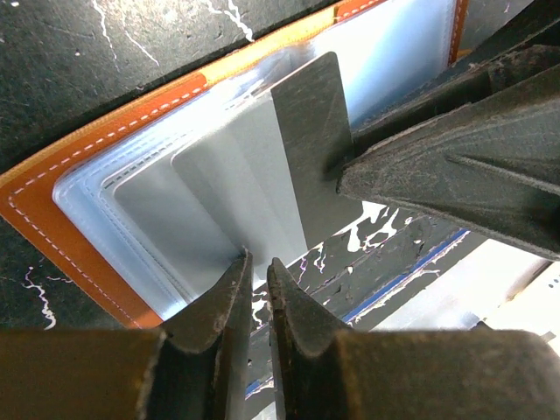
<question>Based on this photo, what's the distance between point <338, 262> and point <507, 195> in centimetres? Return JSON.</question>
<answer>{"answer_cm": 10.5}</answer>
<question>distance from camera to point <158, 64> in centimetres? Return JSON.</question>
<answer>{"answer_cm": 9.2}</answer>
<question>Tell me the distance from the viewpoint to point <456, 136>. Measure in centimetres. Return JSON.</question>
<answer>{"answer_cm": 11.1}</answer>
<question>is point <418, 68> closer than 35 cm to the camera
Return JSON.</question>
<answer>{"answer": true}</answer>
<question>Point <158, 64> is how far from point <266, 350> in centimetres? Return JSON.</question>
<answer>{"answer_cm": 19.0}</answer>
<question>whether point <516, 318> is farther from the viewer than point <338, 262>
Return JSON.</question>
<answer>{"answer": true}</answer>
